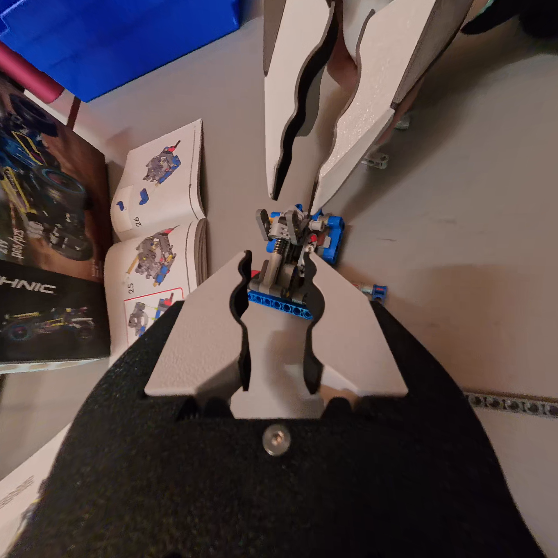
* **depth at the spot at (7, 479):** 21.3 cm
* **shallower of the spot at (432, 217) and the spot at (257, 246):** the spot at (432, 217)
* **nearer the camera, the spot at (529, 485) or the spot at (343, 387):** the spot at (343, 387)
